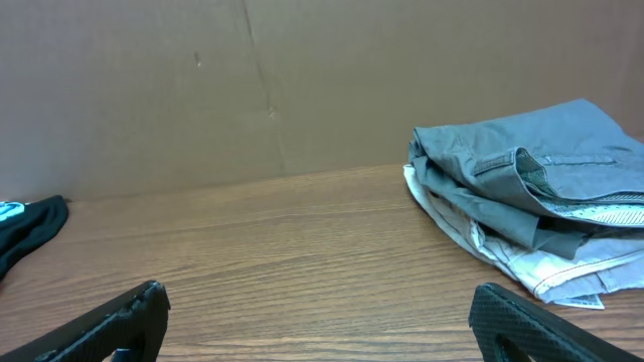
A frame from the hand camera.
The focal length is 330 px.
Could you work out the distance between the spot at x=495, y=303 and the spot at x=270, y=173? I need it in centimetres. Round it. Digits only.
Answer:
58
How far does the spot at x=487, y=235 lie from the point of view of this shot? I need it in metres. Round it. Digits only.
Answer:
0.33
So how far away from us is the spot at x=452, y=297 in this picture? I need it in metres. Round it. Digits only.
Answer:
0.32
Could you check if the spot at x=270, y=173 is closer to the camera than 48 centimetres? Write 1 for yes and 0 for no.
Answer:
0
